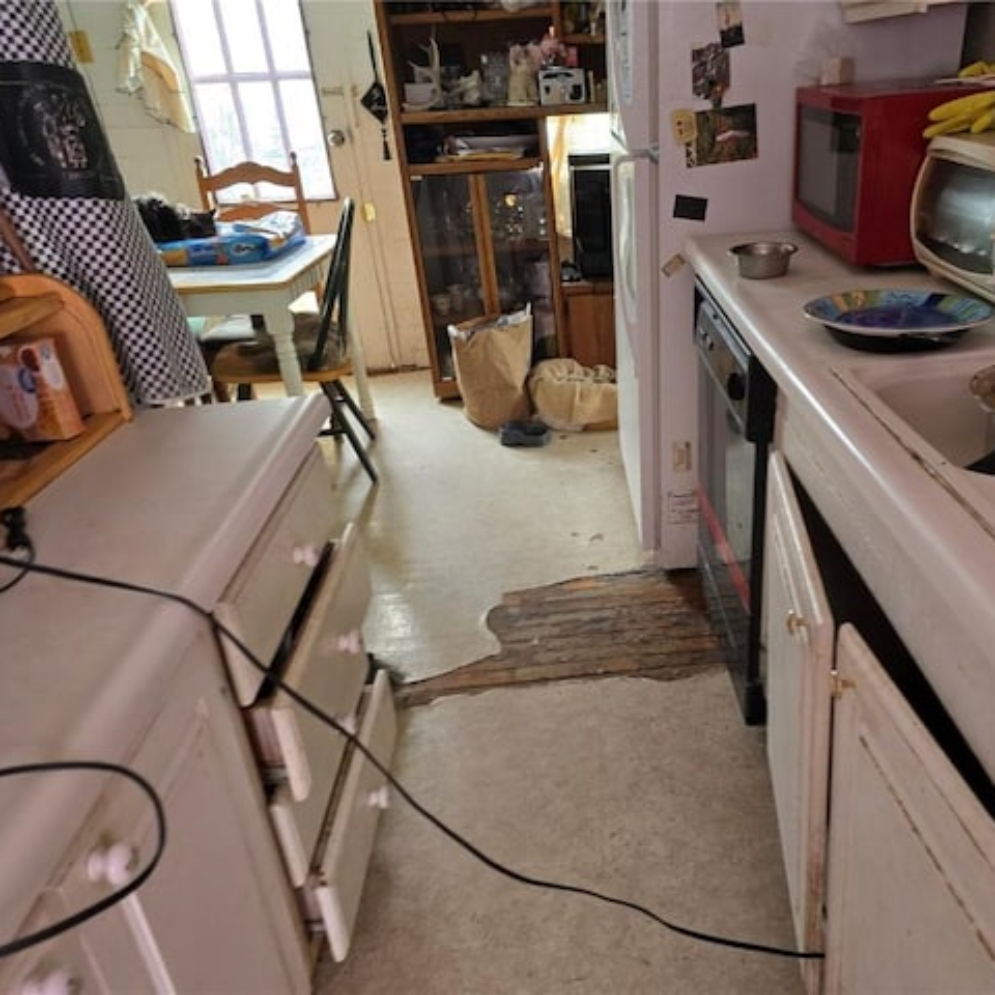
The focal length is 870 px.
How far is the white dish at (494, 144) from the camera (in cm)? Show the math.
Edges: (451, 145), (537, 145)
Actual size: about 35.1 cm
Size in the image = 537 - 451 = 86 px
Depth = focal length * actual size / size in the image = 870 * 35.1 / 86 = 355.1 cm
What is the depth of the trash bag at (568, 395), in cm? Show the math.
Edges: (529, 394), (617, 394)
Actual size: about 35.4 cm
Size in the image = 617 - 529 = 88 px
Depth = focal length * actual size / size in the image = 870 * 35.4 / 88 = 350.0 cm
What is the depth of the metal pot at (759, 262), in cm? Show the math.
Edges: (728, 250), (798, 250)
Actual size: about 13.5 cm
Size in the image = 798 - 728 = 70 px
Depth = focal length * actual size / size in the image = 870 * 13.5 / 70 = 167.8 cm
